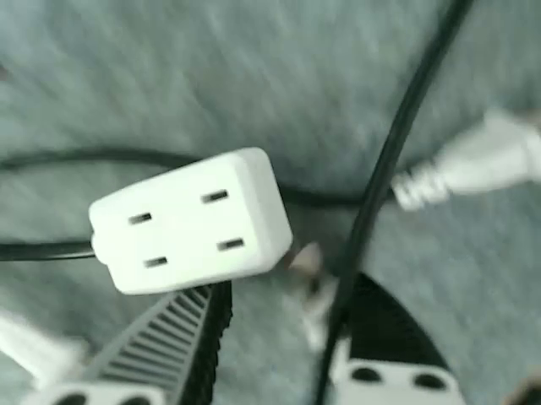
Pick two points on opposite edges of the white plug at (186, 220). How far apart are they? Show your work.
Real span ≈ 2.8 cm
Edges: (171, 171), (205, 282)
Span in pixels = √((205 - 171)² + (282 - 171)²) = 116 px
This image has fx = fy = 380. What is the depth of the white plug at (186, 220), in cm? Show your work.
Depth = focal length × real span / span in pixels = 380 × 2.8 / 116 = 9.2 cm
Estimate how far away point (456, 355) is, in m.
0.13
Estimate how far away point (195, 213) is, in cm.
8.6
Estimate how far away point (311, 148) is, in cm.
10.5
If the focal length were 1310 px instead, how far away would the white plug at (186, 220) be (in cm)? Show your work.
Depth = focal length × real span / span in pixels = 1310 × 2.8 / 116 = 31.6 cm
